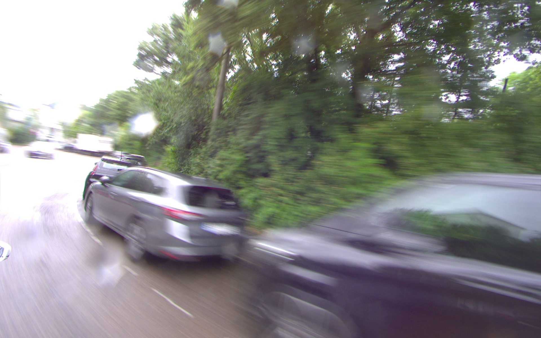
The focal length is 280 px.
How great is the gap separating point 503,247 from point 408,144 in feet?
15.3

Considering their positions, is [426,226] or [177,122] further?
[177,122]

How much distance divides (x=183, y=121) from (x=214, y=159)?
6.78 ft

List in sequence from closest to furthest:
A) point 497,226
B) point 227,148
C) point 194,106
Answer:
point 497,226 → point 227,148 → point 194,106

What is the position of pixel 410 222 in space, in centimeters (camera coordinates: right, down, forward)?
(103, 33, 207)

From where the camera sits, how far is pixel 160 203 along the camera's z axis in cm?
418

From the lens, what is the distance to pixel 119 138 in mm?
47209

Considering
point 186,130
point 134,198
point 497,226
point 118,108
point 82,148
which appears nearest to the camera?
point 497,226

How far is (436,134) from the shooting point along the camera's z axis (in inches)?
254

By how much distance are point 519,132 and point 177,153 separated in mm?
12761

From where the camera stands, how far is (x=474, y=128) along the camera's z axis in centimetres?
652

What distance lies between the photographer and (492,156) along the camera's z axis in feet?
19.6

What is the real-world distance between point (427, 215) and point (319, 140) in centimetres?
747

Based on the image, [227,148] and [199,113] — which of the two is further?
[199,113]

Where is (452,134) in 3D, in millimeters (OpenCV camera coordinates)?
(4128, -930, 6329)

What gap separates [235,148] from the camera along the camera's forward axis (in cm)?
1029

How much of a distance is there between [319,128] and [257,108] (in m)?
2.00

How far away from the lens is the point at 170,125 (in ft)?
41.9

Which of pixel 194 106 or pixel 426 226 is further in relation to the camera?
pixel 194 106

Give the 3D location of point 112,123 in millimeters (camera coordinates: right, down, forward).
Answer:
(-31869, -10178, 55636)

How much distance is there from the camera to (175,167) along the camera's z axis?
1502 cm

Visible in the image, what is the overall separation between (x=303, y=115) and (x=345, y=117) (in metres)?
2.78

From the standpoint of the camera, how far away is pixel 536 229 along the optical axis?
5.89 feet
